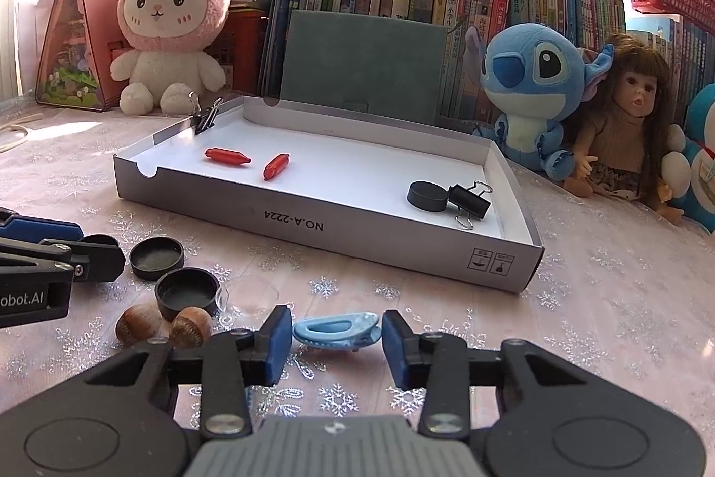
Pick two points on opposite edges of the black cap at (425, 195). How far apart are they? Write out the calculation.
Real size ≈ 3.3 cm
Edges: (408, 191), (447, 202)
Apparent size = √((447 − 408)² + (202 − 191)²) = 41 px
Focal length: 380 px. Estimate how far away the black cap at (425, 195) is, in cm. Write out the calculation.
Distance = focal length × real size / apparent size = 380 × 3.3 / 41 = 30.6 cm
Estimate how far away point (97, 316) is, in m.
0.163
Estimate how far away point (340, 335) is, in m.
0.157
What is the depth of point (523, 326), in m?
0.194
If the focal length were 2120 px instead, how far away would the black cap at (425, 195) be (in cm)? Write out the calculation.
Distance = focal length × real size / apparent size = 2120 × 3.3 / 41 = 170.6 cm
